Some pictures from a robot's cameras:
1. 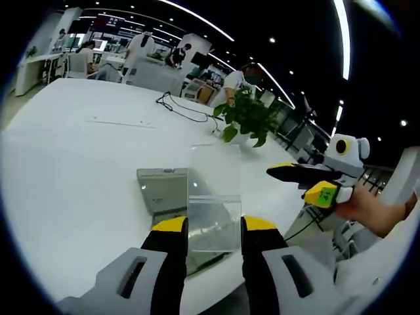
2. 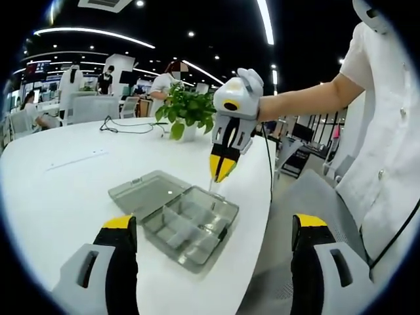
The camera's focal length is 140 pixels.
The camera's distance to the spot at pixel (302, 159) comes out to 2.498 m.
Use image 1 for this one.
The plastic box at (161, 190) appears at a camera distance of 0.274 m.
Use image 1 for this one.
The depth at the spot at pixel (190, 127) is 0.685 m.
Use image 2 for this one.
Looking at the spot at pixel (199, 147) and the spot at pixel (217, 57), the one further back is the spot at pixel (217, 57).
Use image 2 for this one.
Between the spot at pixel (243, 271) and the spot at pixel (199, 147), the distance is 0.629 m.
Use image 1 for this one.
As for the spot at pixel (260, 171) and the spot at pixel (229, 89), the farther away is the spot at pixel (229, 89).
